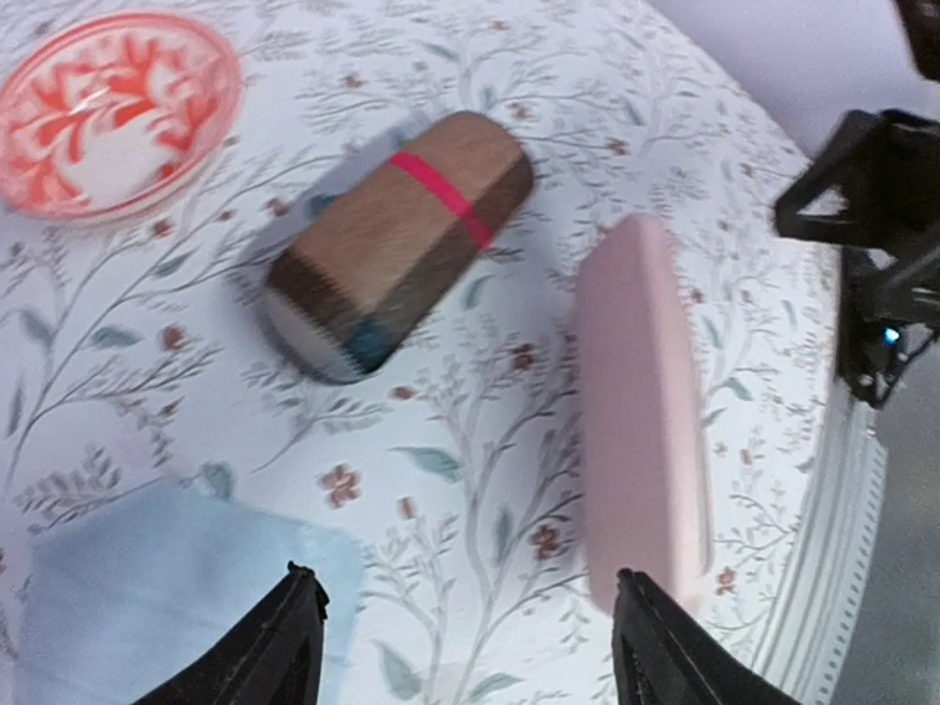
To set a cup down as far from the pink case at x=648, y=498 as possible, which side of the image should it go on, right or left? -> Left.
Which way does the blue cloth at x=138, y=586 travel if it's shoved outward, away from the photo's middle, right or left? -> Left.
